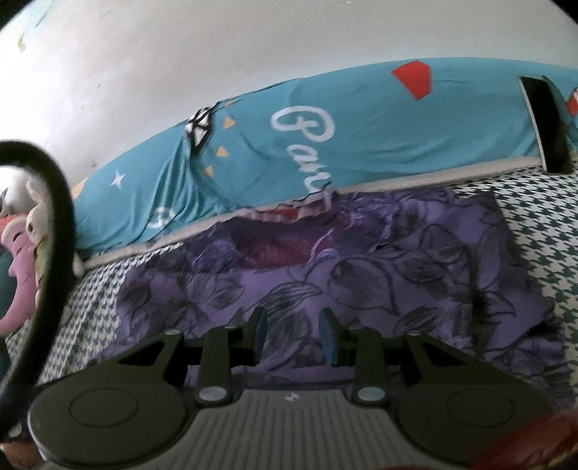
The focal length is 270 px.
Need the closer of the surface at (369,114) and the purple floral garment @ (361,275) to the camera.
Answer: the purple floral garment @ (361,275)
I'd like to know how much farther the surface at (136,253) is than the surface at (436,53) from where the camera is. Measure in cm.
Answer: about 14.3 centimetres
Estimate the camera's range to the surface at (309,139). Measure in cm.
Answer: about 36.3 centimetres
